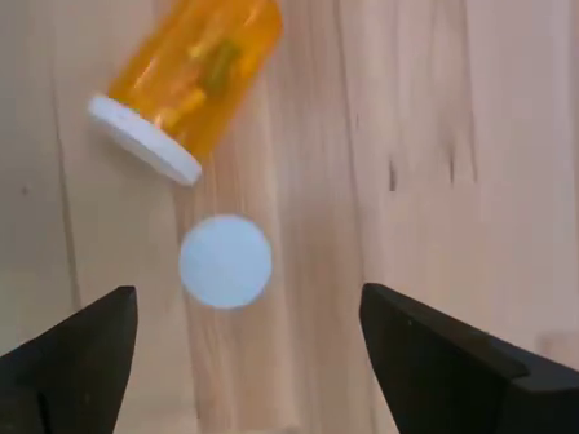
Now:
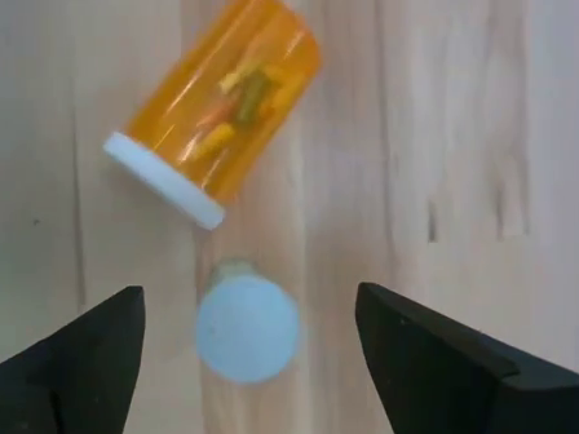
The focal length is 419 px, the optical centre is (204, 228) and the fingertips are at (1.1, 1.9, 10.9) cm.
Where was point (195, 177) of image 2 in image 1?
[173, 134]
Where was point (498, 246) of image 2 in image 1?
[452, 192]
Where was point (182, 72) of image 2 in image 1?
[154, 42]
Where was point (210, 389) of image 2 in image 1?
[195, 332]
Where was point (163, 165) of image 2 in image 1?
[143, 122]
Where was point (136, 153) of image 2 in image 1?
[117, 111]
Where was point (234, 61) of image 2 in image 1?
[199, 30]
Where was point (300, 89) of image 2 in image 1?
[265, 53]
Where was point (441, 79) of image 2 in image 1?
[393, 43]
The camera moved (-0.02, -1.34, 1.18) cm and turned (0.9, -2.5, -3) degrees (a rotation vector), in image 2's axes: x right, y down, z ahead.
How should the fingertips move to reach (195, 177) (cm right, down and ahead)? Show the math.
Same point in image 1: (173, 134)
Lens distortion: small
With the camera's turn undone = (173, 134) rotated by (-0.9, 2.5, 3) degrees = (196, 140)
Disparity in y = 140 - 177 = -37 px
Pixels from centre = 140 - 228 = -88 px
Depth = (focal length * move down - pixels from centre * move ahead) / disparity = (419 * (-1.34) - (-88) * 1.18) / (-37) = (-561.46 - (-103.84)) / (-37) = -457.62 / (-37) = 12.4 cm
Right of the camera = (x - centre x) * depth / focal length = (195 - 204) * 12.4 / 419 = -0.3 cm
Down from the camera = (y - centre y) * depth / focal length = (177 - 228) * 12.4 / 419 = -1.5 cm
Offset = (right, down, depth) - fingertips = (-0.3, -1.5, 12.4) - (1.1, 1.9, 10.9) = (-1.4, -3.4, 1.5) cm
If I closed now, would that point be between the fingertips? no
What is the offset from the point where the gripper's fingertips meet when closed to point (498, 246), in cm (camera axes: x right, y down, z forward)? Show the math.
Same point in image 1: (452, 192)
Lens distortion: small
With the camera's turn undone = (452, 192) rotated by (-0.9, 2.5, 3) degrees = (479, 212)
Disparity in y = 212 - 246 = -34 px
Pixels from centre = 212 - 228 = -16 px
Depth = (focal length * move down - pixels from centre * move ahead) / disparity = (419 * (-1.34) - (-16) * 1.18) / (-34) = (-561.46 - (-18.88)) / (-34) = -542.58 / (-34) = 16.0 cm
Right of the camera = (x - centre x) * depth / focal length = (498 - 204) * 16.0 / 419 = 11.2 cm
Down from the camera = (y - centre y) * depth / focal length = (246 - 228) * 16.0 / 419 = 0.7 cm
Offset = (right, down, depth) - fingertips = (11.2, 0.7, 16.0) - (1.1, 1.9, 10.9) = (10.1, -1.2, 5.1) cm
If I closed now, would that point be between the fingertips? no
